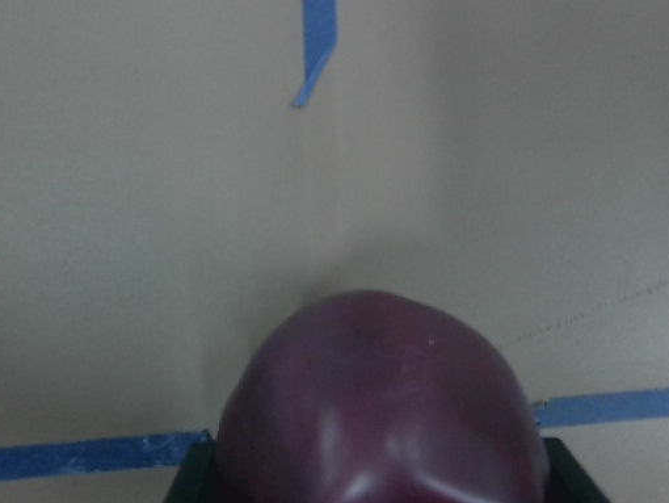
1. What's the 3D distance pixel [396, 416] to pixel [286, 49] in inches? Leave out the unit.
4
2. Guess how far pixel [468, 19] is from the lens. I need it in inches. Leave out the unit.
7
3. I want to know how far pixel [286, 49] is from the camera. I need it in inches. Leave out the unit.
7
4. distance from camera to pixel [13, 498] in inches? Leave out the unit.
7
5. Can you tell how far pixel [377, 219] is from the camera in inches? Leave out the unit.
7
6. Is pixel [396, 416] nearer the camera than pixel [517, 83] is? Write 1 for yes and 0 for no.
1
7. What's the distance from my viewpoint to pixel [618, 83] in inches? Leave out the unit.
8
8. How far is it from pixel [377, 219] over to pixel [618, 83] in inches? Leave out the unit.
3
